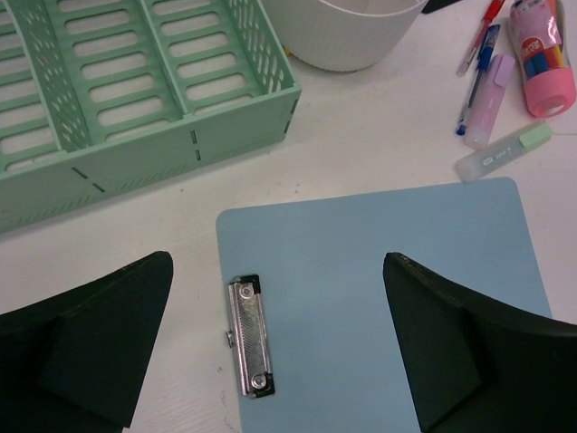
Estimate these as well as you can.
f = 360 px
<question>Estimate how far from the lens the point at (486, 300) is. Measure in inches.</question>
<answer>3.6</answer>
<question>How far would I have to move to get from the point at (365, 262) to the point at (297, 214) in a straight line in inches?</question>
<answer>3.0</answer>
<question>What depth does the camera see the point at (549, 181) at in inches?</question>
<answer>14.7</answer>
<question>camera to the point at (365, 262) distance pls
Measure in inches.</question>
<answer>12.7</answer>
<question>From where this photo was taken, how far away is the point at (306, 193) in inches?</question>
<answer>12.9</answer>
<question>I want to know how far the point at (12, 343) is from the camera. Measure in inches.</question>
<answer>2.6</answer>
